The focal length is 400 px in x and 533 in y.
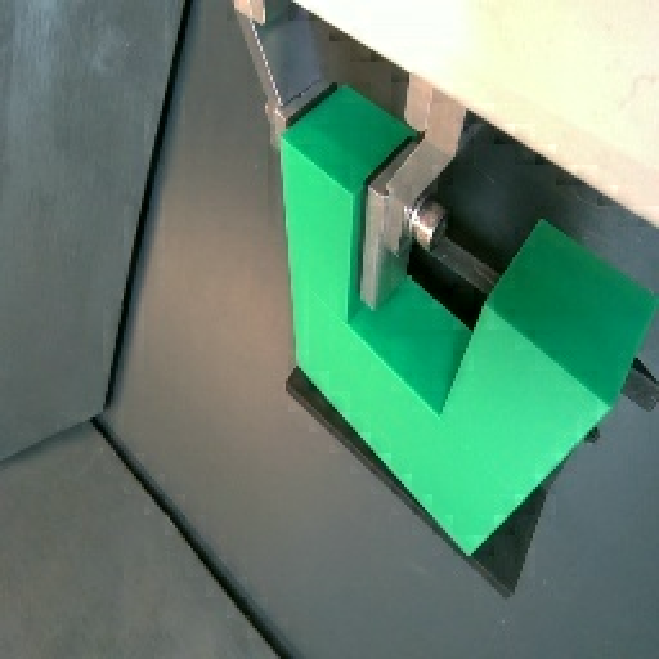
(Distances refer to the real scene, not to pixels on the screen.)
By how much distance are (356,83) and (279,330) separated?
11.1cm

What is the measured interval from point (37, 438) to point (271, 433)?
200 mm

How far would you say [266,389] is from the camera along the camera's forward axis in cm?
25.2

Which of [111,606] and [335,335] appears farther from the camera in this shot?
[111,606]

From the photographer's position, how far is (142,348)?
0.30m

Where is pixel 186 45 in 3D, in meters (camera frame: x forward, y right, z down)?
(0.245, -0.083, -0.131)

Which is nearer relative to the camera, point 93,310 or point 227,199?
point 227,199

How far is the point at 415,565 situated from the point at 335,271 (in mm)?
152

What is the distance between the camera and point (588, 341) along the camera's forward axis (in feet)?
0.29

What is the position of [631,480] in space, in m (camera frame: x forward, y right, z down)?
(0.171, 0.133, 0.049)

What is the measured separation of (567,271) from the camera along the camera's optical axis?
0.321 ft

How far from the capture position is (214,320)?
10.40 inches

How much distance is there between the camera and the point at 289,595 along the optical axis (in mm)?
266

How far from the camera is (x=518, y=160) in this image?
0.17 meters

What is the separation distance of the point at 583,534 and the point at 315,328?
14.2 cm

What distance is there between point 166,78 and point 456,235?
0.19 m

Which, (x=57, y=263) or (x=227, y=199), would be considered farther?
(x=57, y=263)

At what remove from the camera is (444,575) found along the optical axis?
0.705 ft

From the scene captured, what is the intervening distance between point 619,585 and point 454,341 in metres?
0.12

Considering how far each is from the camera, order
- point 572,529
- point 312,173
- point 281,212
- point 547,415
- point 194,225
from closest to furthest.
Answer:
point 547,415 < point 312,173 < point 572,529 < point 281,212 < point 194,225

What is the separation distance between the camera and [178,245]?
27.0 cm

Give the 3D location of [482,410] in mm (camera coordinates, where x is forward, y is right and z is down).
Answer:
(111, 45, 17)

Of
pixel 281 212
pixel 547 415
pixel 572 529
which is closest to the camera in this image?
pixel 547 415
